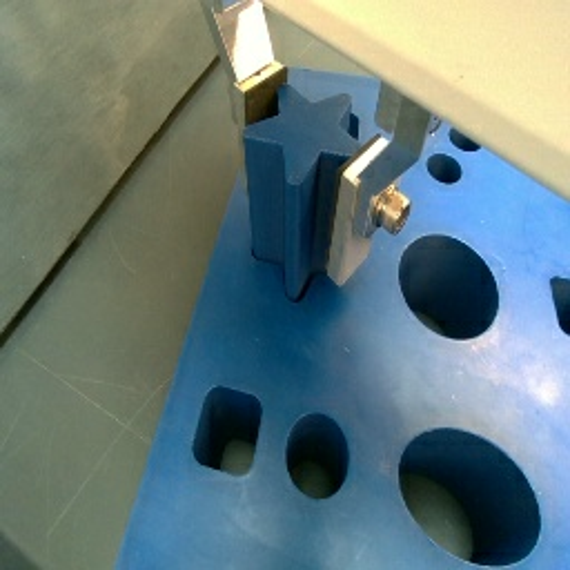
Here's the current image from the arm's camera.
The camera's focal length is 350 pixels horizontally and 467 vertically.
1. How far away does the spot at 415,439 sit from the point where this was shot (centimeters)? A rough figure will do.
12 cm.
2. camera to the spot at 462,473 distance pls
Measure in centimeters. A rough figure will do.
14 cm.
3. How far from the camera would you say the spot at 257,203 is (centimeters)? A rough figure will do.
13 cm.
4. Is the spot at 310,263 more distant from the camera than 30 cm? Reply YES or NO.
NO.
